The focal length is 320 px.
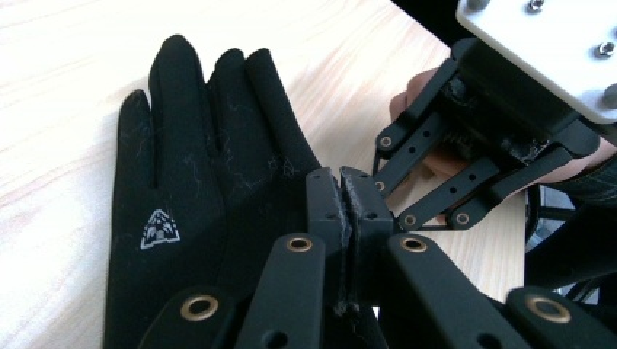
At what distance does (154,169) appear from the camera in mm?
158

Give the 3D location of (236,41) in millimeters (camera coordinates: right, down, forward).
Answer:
(-55, -103, 242)

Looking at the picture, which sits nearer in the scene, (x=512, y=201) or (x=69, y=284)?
(x=69, y=284)

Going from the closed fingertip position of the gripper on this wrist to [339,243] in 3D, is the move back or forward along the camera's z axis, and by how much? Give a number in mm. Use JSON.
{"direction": "back", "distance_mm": 34}

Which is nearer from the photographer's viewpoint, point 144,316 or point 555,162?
point 144,316

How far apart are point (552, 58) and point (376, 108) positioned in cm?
17.9

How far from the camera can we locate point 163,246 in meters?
0.130

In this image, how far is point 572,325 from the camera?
0.166ft

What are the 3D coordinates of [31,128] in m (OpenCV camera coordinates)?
(-0.131, -0.022, 0.148)

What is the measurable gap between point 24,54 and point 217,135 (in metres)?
0.106

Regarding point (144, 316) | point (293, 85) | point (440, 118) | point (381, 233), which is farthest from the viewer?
point (293, 85)

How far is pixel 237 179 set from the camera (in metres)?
0.175

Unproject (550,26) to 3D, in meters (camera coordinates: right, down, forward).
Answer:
(0.074, -0.045, 0.096)

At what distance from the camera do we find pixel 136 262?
11.8 cm

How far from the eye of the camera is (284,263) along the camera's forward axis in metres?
0.065

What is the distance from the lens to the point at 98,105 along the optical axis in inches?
6.60

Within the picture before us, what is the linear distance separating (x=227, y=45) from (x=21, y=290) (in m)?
0.188

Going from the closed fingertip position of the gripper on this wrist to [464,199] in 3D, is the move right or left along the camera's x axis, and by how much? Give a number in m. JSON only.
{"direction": "right", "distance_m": 0.063}

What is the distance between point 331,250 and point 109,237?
0.105 meters

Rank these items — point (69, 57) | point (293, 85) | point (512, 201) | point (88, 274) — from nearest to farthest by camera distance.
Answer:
point (88, 274)
point (69, 57)
point (293, 85)
point (512, 201)

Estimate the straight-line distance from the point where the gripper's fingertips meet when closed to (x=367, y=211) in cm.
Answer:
3.2

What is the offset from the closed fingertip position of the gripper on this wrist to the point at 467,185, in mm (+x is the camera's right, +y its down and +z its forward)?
(63, -3, 29)

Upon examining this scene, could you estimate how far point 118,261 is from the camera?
11.8 cm

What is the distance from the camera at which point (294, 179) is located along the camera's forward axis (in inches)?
7.13

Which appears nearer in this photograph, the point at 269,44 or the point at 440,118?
the point at 440,118

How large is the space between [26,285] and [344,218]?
0.126 meters
